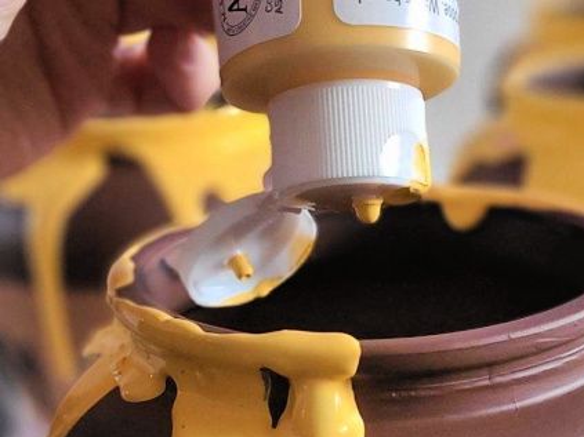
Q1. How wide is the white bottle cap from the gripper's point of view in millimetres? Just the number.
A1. 22

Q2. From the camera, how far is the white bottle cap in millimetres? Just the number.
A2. 229

